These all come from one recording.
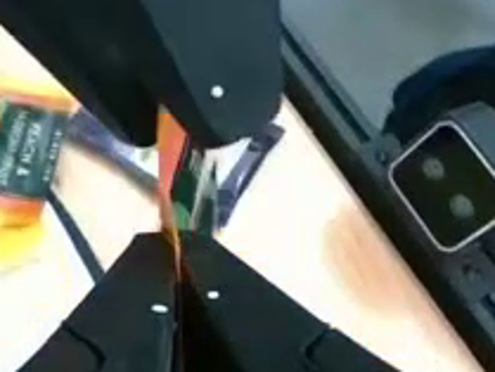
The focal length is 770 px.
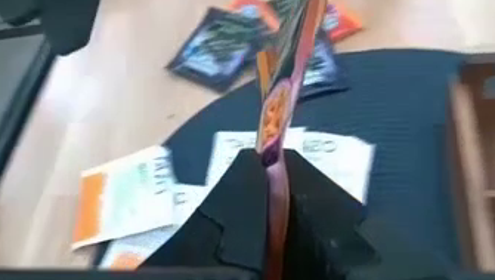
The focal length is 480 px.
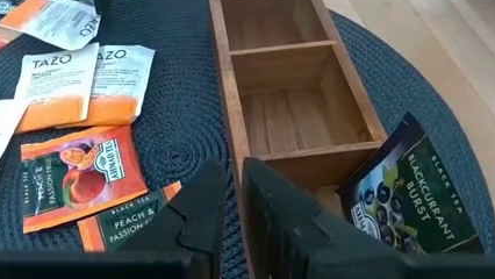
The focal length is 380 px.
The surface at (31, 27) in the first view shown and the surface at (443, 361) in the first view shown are 0.262 m apart.
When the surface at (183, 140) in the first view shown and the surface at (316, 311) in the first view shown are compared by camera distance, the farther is the surface at (316, 311) in the first view shown.
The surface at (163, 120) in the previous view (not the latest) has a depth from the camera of 0.392 m.
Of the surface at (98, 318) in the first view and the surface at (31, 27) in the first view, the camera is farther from the surface at (31, 27) in the first view.
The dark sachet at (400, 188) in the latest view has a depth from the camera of 0.173 m.
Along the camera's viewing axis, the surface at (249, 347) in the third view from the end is 0.073 m out.
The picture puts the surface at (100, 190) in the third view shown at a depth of 0.229 m.
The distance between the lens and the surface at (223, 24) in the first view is 0.089 m.
